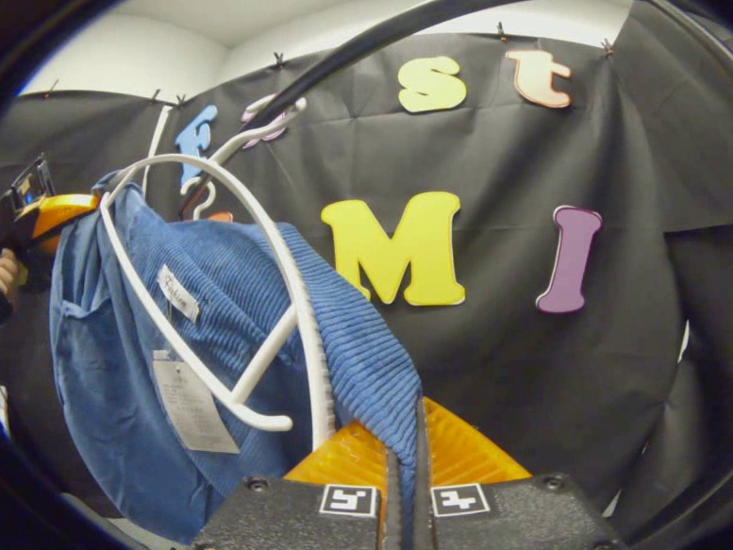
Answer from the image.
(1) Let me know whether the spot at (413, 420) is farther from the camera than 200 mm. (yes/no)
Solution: no
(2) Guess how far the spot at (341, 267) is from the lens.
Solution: approx. 768 mm
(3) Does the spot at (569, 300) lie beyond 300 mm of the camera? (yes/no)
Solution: yes
